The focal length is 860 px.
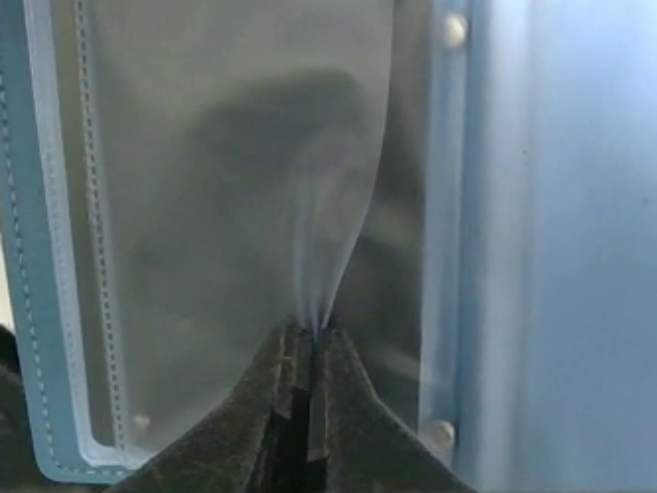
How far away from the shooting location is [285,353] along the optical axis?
127mm

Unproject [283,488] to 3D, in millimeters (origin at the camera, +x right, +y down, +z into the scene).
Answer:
(-4, 23, 82)

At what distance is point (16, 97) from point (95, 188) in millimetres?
21

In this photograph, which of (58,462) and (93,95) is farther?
(58,462)

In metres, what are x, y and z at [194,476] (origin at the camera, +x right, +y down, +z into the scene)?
(-0.013, 0.022, 0.083)

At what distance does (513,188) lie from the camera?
5.44 inches

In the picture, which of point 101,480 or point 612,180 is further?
point 101,480

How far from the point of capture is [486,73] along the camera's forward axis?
135mm

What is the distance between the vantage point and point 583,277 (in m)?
0.140

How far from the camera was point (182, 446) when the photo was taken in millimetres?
93

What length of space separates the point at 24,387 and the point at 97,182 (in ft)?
0.163

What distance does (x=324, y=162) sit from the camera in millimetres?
144

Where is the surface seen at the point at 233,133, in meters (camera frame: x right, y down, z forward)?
(-0.016, -0.019, 0.146)

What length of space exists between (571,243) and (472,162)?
0.068 ft

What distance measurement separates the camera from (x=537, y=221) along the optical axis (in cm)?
13.9

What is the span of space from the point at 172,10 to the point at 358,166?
4.0 cm

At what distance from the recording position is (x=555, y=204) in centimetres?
13.7

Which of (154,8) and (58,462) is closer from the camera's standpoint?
(154,8)

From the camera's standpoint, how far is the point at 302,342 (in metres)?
0.135

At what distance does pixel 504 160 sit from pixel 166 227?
60 millimetres
